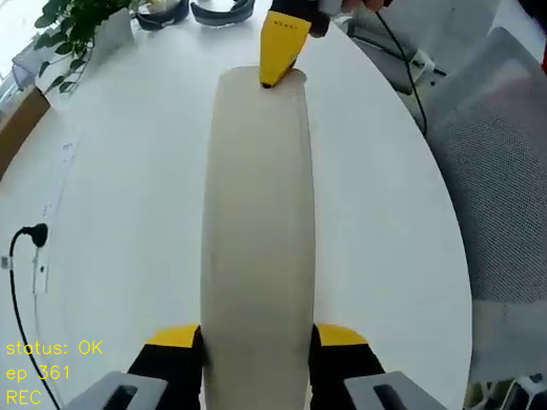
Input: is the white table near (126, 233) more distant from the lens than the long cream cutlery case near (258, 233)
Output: Yes
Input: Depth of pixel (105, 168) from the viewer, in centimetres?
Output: 24.1
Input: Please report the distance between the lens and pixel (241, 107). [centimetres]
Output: 11.6
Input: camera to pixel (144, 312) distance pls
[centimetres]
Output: 17.3
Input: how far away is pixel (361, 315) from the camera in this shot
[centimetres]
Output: 18.1
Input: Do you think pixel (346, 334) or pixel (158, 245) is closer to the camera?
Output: pixel (346, 334)
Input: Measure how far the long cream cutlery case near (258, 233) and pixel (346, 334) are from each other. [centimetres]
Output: 6.7
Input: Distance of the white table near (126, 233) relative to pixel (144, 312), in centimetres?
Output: 8.8
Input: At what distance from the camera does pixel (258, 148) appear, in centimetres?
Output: 11.1
